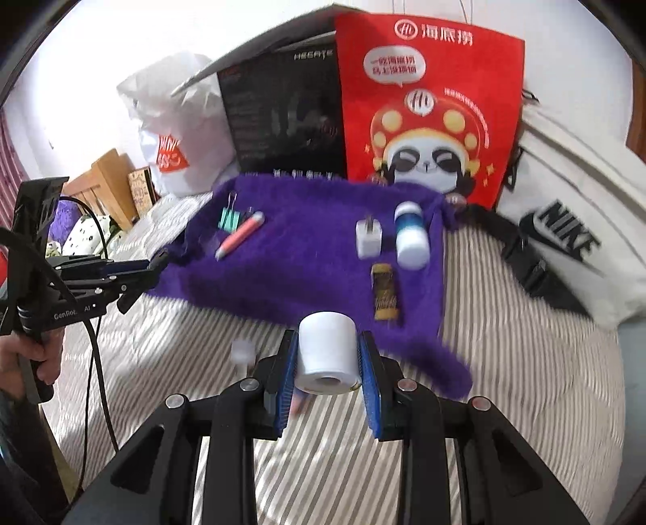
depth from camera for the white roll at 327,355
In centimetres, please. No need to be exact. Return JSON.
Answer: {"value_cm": 9}
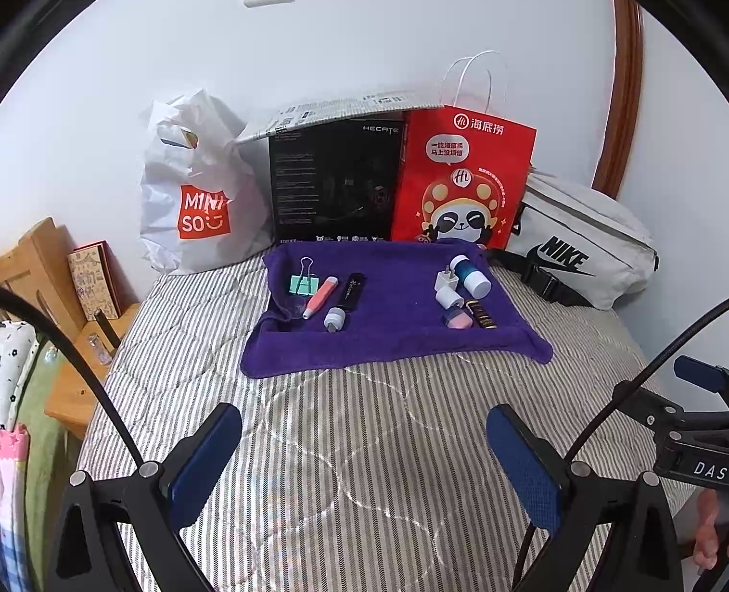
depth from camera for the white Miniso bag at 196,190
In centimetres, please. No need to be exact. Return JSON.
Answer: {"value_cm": 36}
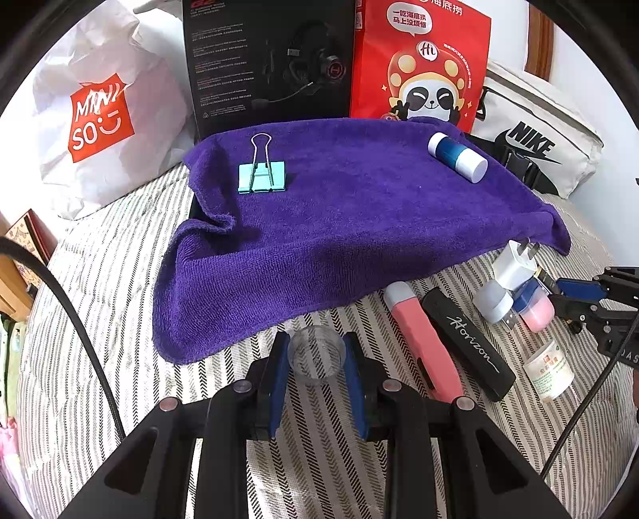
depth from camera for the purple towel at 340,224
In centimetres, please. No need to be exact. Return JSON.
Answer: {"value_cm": 18}
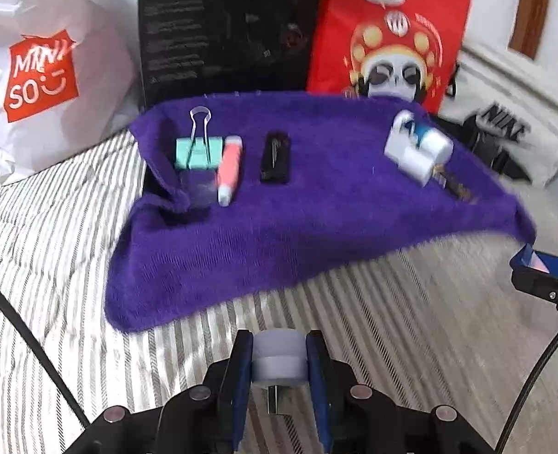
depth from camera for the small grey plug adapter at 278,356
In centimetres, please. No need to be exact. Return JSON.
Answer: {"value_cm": 10}
